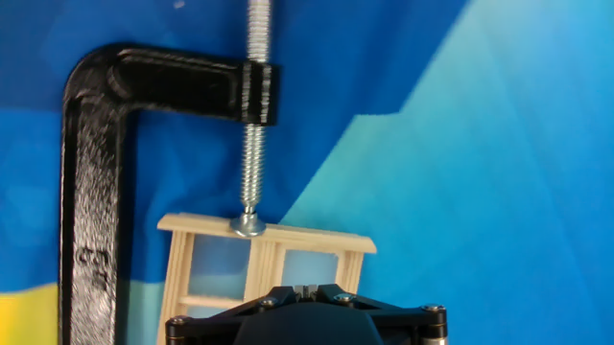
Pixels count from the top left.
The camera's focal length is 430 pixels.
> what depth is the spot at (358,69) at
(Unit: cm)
28.9cm
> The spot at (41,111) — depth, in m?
0.277m
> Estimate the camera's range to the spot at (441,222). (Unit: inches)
12.7in
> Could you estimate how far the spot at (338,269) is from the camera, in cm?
31.4cm
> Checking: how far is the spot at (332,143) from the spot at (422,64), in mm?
80mm
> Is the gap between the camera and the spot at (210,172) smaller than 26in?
yes
